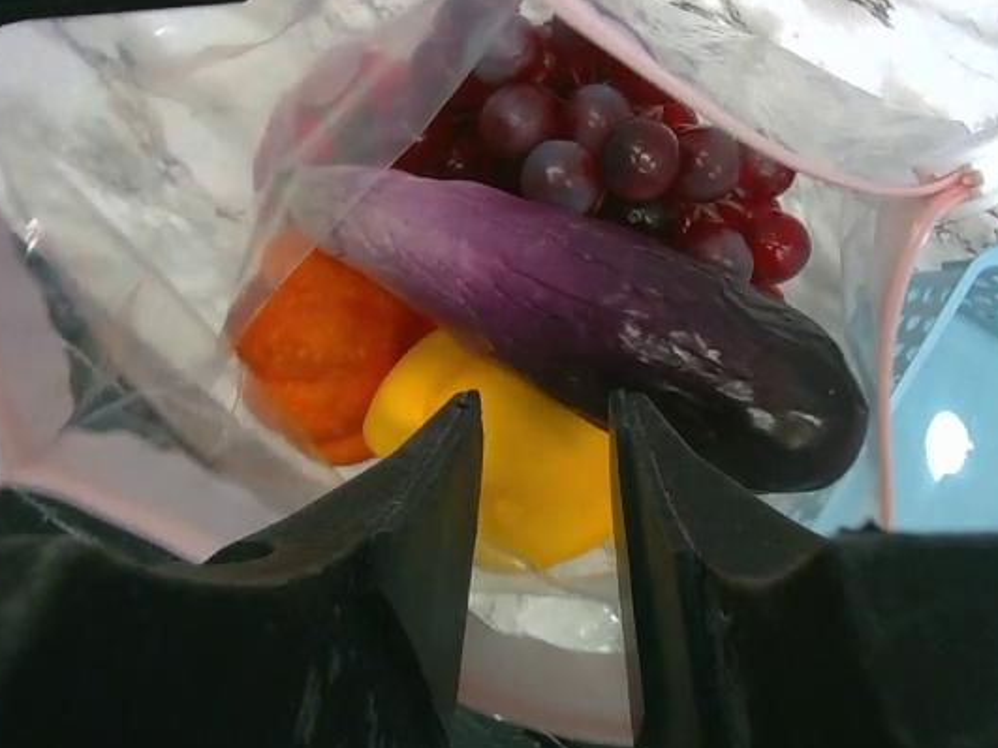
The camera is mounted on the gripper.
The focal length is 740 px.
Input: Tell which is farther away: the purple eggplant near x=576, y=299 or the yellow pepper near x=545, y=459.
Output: The yellow pepper.
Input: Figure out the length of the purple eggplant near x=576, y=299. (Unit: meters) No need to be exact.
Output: 0.15 m.
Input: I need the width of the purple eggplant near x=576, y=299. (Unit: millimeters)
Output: 40 mm.
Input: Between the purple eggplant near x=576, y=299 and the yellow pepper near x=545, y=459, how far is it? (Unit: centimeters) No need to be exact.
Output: 5 cm.
